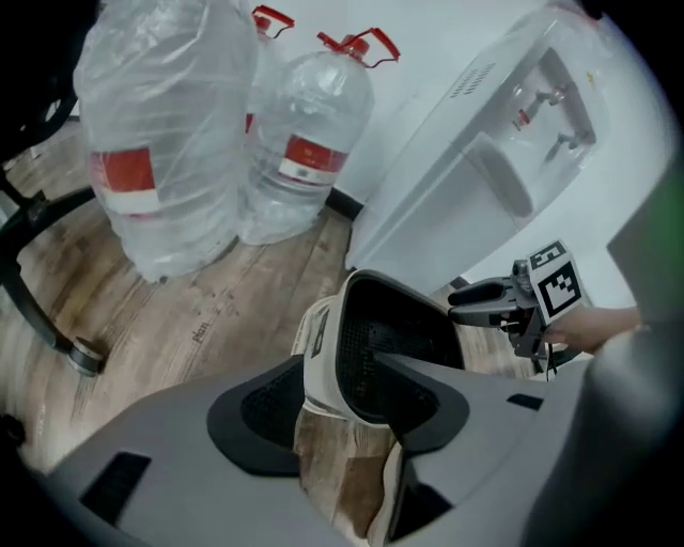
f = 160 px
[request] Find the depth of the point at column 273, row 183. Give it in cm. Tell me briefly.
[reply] Its depth is about 33.0 centimeters.
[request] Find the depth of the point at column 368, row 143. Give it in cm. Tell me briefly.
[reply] Its depth is about 44.2 centimeters.
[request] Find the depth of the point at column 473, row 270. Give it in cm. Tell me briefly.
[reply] Its depth is about 71.5 centimeters.
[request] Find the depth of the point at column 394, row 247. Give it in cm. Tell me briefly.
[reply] Its depth is about 38.5 centimeters.
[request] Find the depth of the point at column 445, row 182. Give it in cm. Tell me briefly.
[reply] Its depth is about 25.1 centimeters.
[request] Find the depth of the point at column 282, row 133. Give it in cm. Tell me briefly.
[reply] Its depth is about 24.8 centimeters.
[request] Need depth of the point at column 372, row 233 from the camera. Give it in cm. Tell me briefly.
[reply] About 38.4 centimeters.
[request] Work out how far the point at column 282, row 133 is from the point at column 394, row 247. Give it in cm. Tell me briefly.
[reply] roughly 35.6 centimeters
